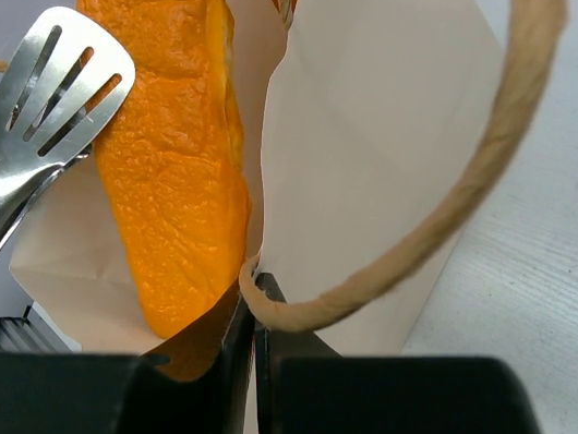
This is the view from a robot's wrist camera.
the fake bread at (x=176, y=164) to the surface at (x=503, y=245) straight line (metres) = 0.313
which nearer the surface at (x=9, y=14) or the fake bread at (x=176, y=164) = fake bread at (x=176, y=164)
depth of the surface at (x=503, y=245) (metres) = 0.374
